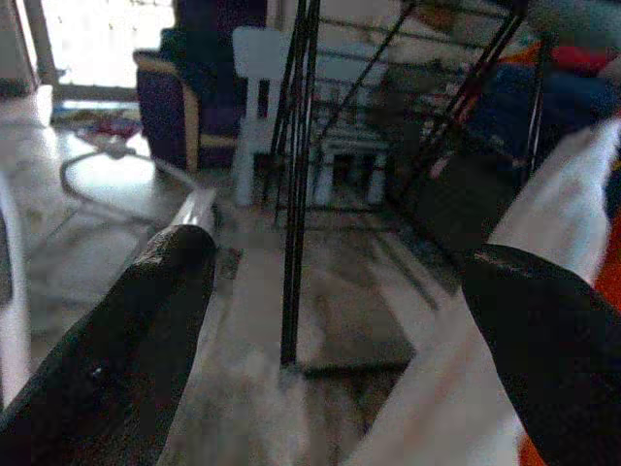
Query: how far away is pixel (x=173, y=396) from the camera in this shot
A. 0.04 m
B. 0.08 m
Result: B. 0.08 m
Query: From where this photo was taken, how far away is pixel (x=231, y=280)?
A. 1.16 m
B. 0.54 m
Result: A. 1.16 m
Query: Distance between pixel (x=516, y=209) and pixel (x=300, y=250) please
A. 0.54 m
B. 0.77 m
Result: A. 0.54 m
